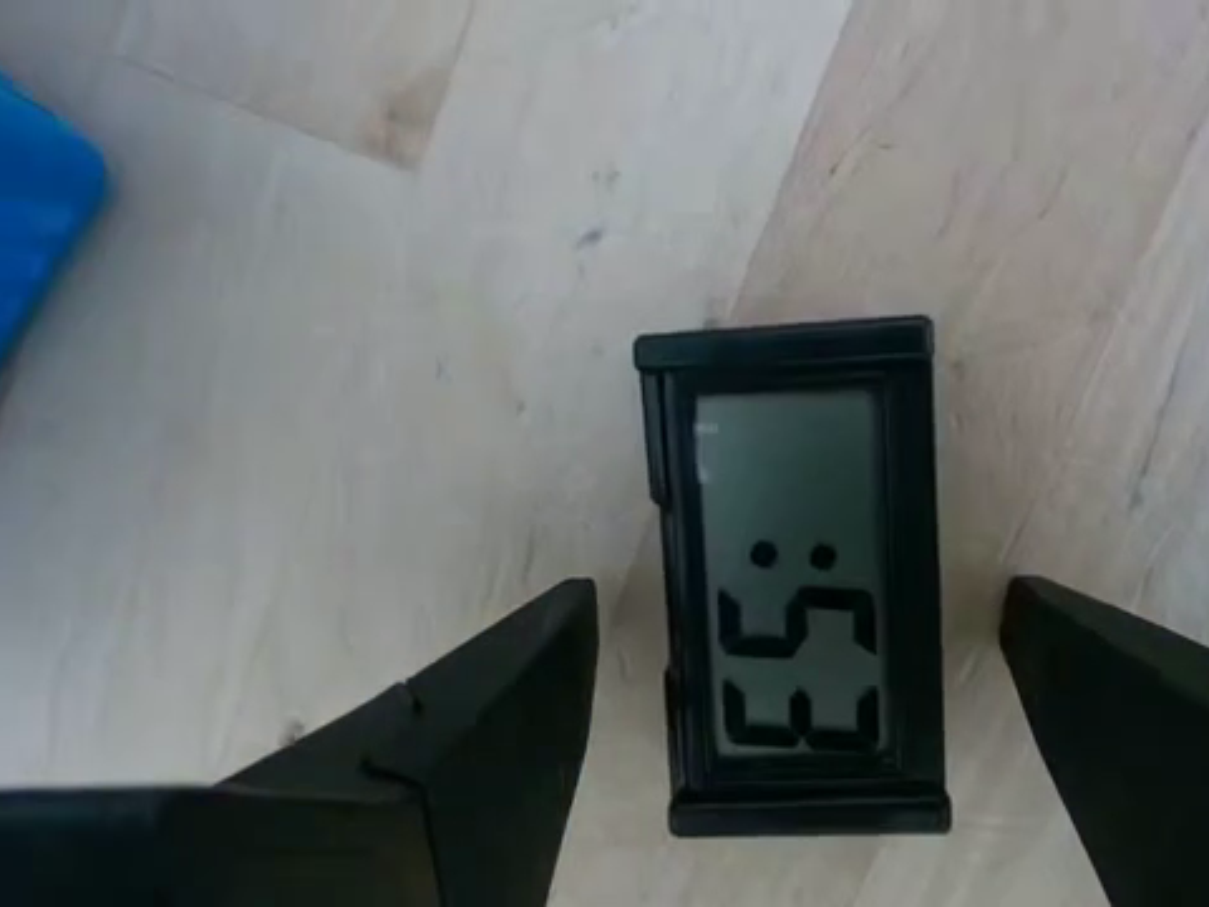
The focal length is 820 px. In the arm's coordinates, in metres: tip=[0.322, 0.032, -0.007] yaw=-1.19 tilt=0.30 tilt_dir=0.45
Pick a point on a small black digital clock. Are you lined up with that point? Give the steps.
Small black digital clock: at (794, 605)
Where the gripper would land: (800, 604)
Offset right in the picture ~ -0.001 m
Offset up in the picture ~ 0.000 m
Picture right, in the arm's axes = (cos(yaw), sin(yaw)) = (cos(-1.19), sin(-1.19)) = (0.372, -0.928)
Picture up, in the arm's axes = (-sin(yaw), cos(yaw)) = (0.928, 0.372)
Move = offset right * picture right + offset up * picture up = -0.001 * (0.372, -0.928) + 0.000 * (0.928, 0.372) = (0.000, 0.001) m
New position = tip + move = (0.322, 0.032) + (0.000, 0.001) = (0.322, 0.033) m
Distance to move = sqrt(0.000**2 + 0.001**2) = 0.001 m
Lined up (within 0.02 m)? 0.001 < 0.02, so yes
